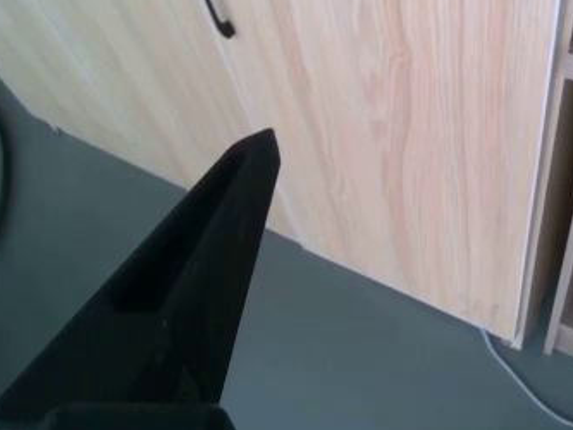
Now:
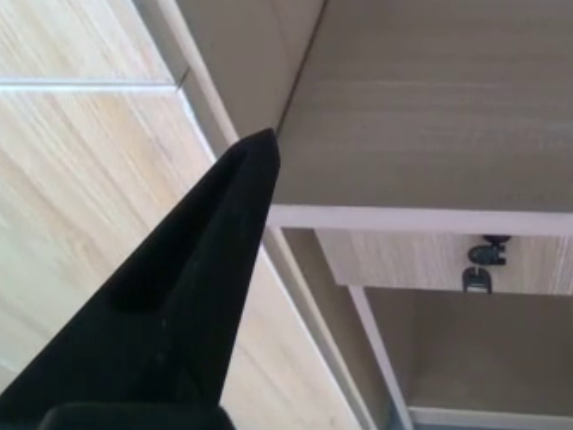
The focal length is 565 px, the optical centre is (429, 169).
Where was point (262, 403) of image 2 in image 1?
[448, 265]
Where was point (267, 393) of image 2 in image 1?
[458, 255]
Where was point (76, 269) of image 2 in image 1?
[380, 85]
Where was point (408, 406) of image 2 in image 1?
[561, 323]
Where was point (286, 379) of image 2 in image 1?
[481, 248]
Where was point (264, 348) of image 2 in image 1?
[482, 208]
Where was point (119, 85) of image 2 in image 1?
out of view
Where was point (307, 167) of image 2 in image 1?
out of view
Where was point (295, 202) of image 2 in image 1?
out of view
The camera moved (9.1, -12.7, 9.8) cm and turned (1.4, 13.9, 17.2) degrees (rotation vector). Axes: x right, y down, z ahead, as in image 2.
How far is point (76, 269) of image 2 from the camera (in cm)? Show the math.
In image 1: (380, 85)
Lens distortion: small
With the camera's turn undone = (380, 85) rotated by (-1.4, -13.9, -17.2) degrees = (216, 135)
Shift in x = 216 - 76 = 140 px
Pixels from centre = 216 - 429 = -213 px
Depth = (focal length * move right - pixels from centre * move ahead) / shift = (565 * 9.1 - (-213) * 9.8) / 140 = (5141.5 - (-2087.4)) / 140 = 7228.9 / 140 = 51.6 cm
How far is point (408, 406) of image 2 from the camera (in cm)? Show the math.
In image 1: (561, 323)
Lens distortion: small
With the camera's turn undone = (561, 323) rotated by (-1.4, -13.9, -17.2) degrees = (464, 307)
Shift in y = 307 - 406 = -99 px
Pixels from centre = 307 - 169 = 138 px
Depth = (focal length * move down - pixels from centre * move ahead) / shift = (565 * (-12.7) - 138 * 9.8) / (-99) = (-7175.5 - 1352.4) / (-99) = -8527.9 / (-99) = 86.1 cm
